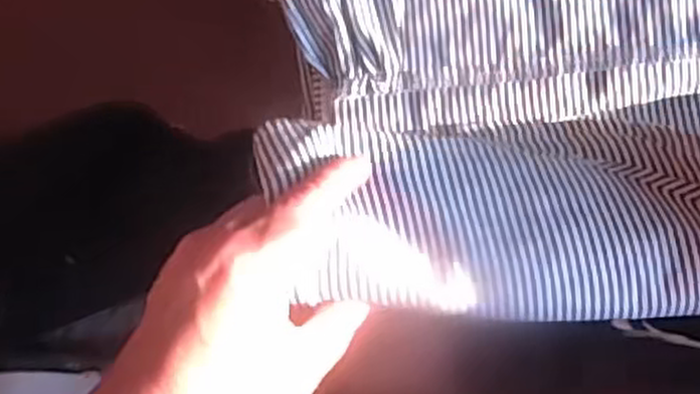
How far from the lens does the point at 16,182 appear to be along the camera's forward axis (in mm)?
530

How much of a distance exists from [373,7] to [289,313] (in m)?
0.16

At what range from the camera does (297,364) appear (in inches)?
12.10

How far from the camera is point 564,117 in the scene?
371mm

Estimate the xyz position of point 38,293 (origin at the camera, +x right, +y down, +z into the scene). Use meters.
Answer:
(-0.191, 0.059, 0.532)

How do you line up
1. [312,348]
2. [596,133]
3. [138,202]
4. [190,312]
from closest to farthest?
[190,312], [312,348], [596,133], [138,202]

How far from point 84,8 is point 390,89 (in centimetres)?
150.0

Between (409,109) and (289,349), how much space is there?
13.9 cm

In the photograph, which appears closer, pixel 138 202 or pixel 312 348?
pixel 312 348

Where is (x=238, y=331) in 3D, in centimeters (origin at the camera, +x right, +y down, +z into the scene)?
(-3.7, 4.6, 28.5)

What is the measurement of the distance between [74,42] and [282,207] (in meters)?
1.56

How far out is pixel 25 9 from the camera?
5.483 ft

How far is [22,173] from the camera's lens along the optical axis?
53.5 centimetres

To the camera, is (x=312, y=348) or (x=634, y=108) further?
(x=634, y=108)

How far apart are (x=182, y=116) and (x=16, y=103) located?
333 mm

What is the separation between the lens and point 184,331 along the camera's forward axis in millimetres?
280

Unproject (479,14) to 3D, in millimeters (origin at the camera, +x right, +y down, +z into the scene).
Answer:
(63, -89, 375)

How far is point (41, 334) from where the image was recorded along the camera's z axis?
0.53m

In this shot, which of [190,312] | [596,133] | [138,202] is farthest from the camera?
[138,202]

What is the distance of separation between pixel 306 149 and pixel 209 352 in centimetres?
9.8

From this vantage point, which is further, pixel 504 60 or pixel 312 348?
pixel 504 60

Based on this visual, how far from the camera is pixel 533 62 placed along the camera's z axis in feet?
1.23

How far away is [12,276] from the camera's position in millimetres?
520
